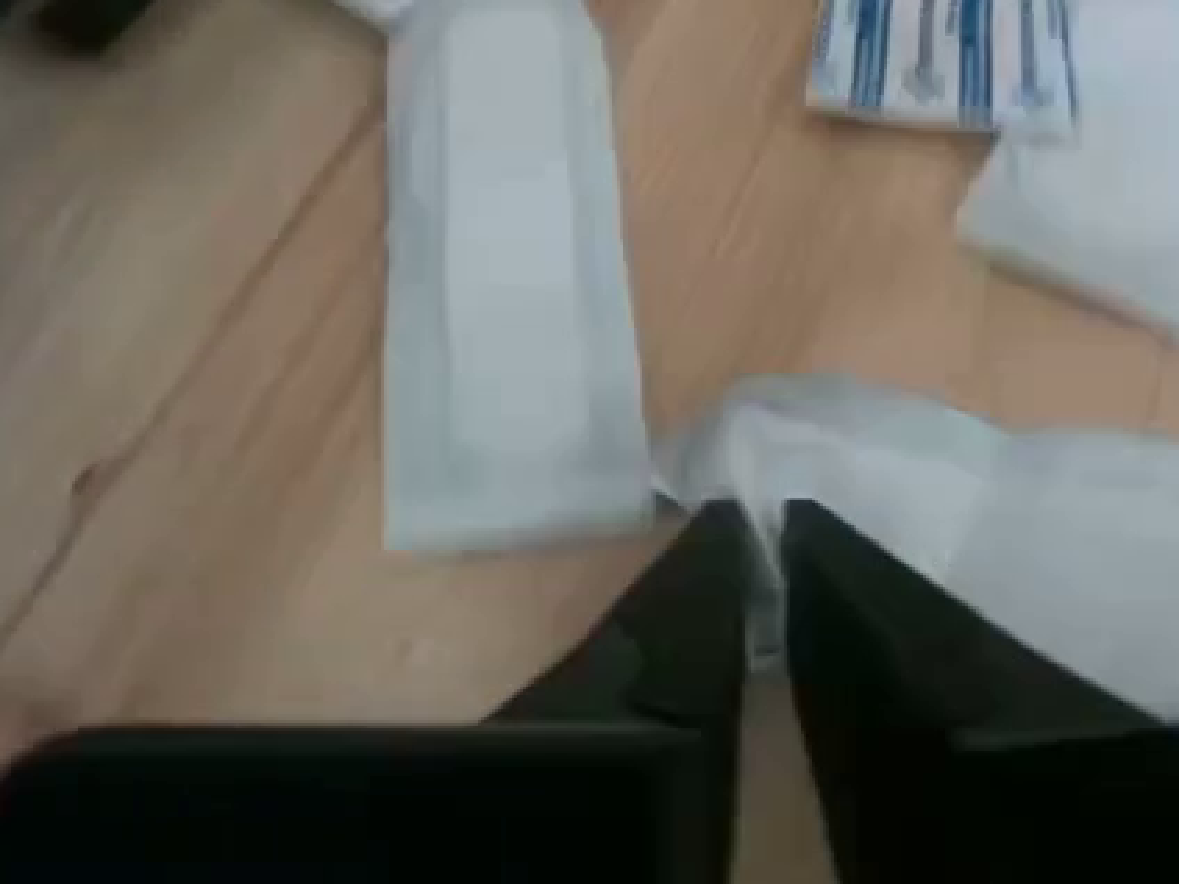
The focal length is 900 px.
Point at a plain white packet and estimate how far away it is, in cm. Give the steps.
Location: (515, 429)
Edges: (390, 262), (624, 262)
Size in pixels = 624 - 390 = 234 px
True size: about 3.2 cm
Distance from the camera = focal length * true size / size in pixels = 900 * 3.2 / 234 = 12.3 cm
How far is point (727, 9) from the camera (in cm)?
14.1
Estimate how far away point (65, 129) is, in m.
0.133
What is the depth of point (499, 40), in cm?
13.8
